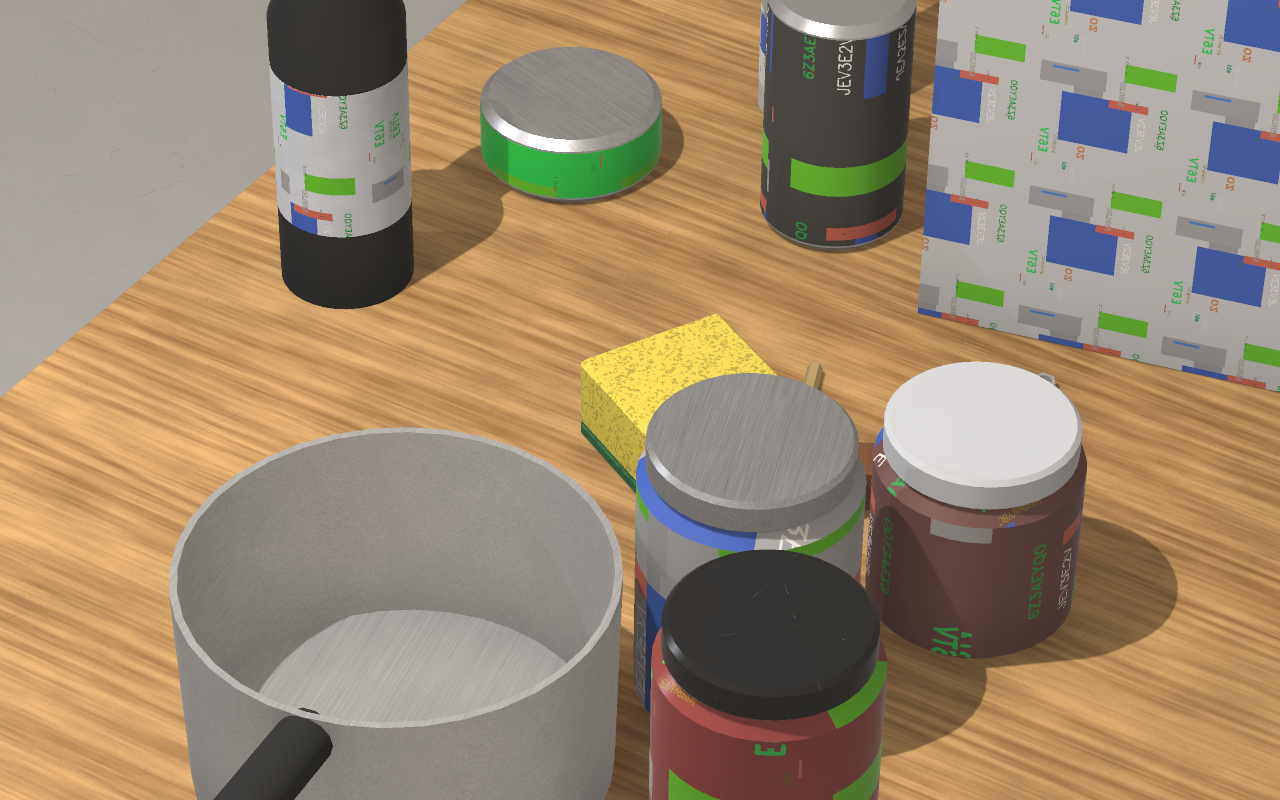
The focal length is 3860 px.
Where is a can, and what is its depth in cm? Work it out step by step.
Location: (571, 124)
Opposite edges: (480, 124), (661, 124)
Apparent span = 661 − 480 = 181 px
Actual span ≈ 8.4 cm
Depth = focal length × actual span / apparent span = 3860 × 8.4 / 181 = 179.1 cm
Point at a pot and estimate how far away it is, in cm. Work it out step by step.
Location: (399, 625)
Opposite edges: (171, 613), (620, 613)
Apparent span = 620 − 171 = 449 px
Actual span ≈ 16.6 cm
Depth = focal length × actual span / apparent span = 3860 × 16.6 / 449 = 142.7 cm
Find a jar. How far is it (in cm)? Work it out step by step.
Location: (976, 510)
Opposite edges: (967, 657), (986, 362)
Apparent span = √((986 − 967)² + (657 − 362)²) = 296 px
Actual span ≈ 11.8 cm
Depth = focal length × actual span / apparent span = 3860 × 11.8 / 296 = 153.9 cm
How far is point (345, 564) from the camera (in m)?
1.546
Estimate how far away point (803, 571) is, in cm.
136.8
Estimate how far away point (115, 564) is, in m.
1.591
